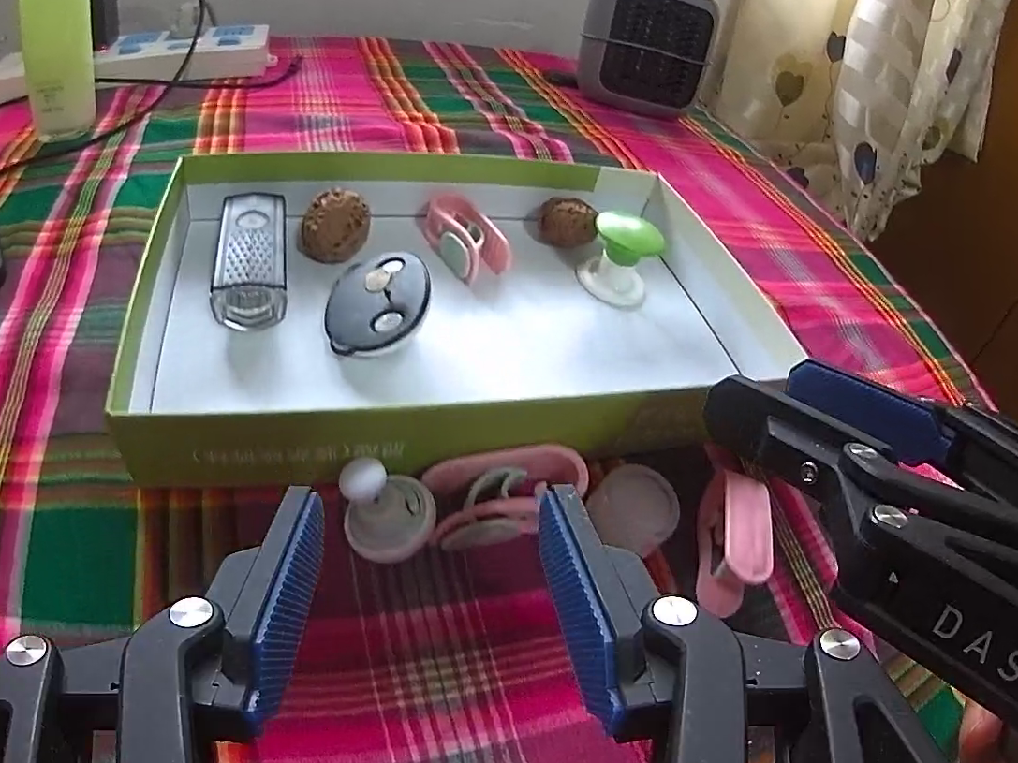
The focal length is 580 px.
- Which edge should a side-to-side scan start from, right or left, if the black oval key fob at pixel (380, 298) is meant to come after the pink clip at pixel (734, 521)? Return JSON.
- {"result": "right"}
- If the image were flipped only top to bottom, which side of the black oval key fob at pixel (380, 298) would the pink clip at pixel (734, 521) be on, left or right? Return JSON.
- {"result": "right"}
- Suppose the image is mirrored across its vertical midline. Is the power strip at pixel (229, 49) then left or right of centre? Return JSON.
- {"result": "right"}
